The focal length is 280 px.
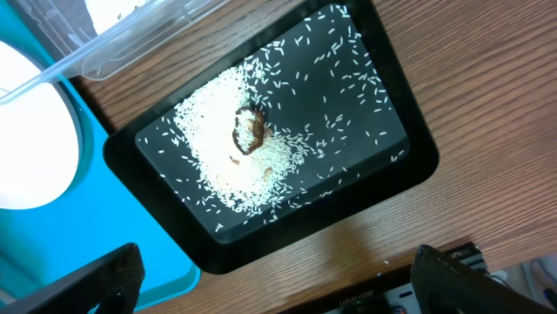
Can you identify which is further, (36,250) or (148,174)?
(36,250)

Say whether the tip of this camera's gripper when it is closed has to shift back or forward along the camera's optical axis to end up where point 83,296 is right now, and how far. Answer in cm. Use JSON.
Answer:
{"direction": "back", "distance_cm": 2.7}

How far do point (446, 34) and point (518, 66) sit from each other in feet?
0.25

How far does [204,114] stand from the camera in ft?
0.93

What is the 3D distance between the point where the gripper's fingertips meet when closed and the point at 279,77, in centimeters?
20.3

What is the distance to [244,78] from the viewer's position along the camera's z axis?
26.8cm

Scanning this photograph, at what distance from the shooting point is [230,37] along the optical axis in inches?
10.19

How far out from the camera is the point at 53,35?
0.26 meters

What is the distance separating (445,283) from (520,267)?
0.38m

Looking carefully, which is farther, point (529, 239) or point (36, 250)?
point (36, 250)

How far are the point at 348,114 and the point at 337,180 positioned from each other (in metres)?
0.07

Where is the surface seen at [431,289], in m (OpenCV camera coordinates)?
(0.046, 0.040, 0.084)

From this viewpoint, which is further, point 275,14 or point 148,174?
point 148,174

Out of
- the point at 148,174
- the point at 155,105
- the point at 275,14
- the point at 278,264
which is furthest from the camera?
the point at 278,264

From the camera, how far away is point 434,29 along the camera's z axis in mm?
248

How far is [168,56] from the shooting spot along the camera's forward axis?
267mm

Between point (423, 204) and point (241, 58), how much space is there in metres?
0.25

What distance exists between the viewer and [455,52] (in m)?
0.25

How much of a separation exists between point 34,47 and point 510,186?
1.656 feet

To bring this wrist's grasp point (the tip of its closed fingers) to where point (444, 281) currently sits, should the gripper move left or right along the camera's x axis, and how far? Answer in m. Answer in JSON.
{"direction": "right", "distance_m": 0.047}

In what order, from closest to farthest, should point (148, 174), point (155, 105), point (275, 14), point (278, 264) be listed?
point (275, 14) → point (155, 105) → point (148, 174) → point (278, 264)

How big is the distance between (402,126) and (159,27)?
248 millimetres

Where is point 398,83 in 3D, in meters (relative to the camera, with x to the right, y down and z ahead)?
(0.105, -0.063, 0.243)

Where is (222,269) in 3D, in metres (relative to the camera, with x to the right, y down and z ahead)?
(-0.060, 0.128, 0.317)

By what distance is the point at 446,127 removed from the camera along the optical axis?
0.28 metres

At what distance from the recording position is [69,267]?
37.3 cm

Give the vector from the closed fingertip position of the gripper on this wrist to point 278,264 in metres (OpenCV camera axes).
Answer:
(0.004, 0.103, 0.263)
